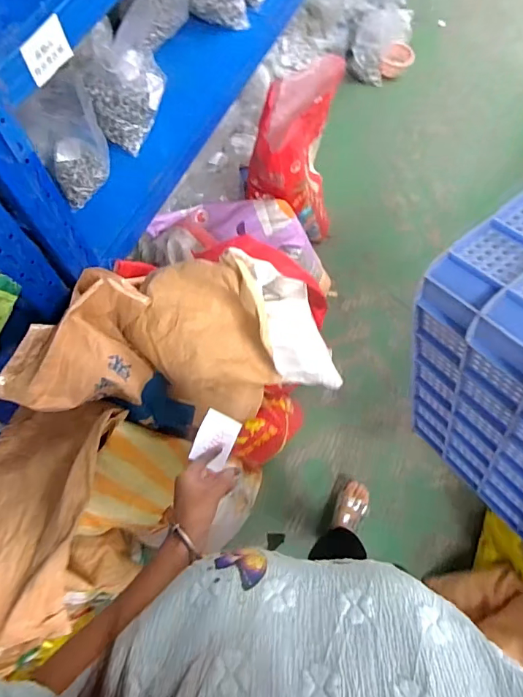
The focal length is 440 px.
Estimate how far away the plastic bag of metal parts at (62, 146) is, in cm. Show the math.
Edges: (38, 88), (96, 192)
True span: about 25.8 cm
Apparent span = sqrt((96 - 38)^2 + (192 - 88)^2) = 119 px
Depth = focal length * true span / apparent span = 440 * 25.8 / 119 = 95.4 cm
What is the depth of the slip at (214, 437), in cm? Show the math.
Edges: (230, 417), (209, 468)
True span: about 7.5 cm
Apparent span = sqrt((230 - 209)^2 + (468 - 417)^2) = 55 px
Depth = focal length * true span / apparent span = 440 * 7.5 / 55 = 60.0 cm
